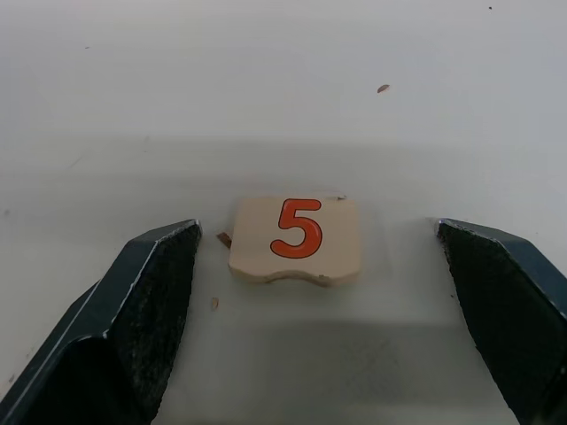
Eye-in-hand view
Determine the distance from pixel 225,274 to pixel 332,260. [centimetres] 3.0 centimetres
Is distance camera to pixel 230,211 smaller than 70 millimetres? no
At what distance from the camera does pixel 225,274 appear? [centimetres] 9.6 centimetres
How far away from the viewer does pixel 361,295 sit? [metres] 0.092 metres
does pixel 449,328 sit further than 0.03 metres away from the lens yes
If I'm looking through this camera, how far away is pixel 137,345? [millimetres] 63 millimetres
